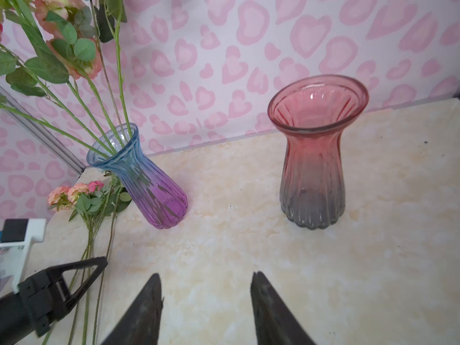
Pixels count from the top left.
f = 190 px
<question>Where is the red-to-grey vase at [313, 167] left-right relative to the gripper fingers, and how far?</question>
<answer>5.6 inches right, roughly.</answer>
<question>Along the approach axis, how far is the red-to-grey vase ahead of the jaws?</question>
<answer>Looks like 6.4 inches.</answer>
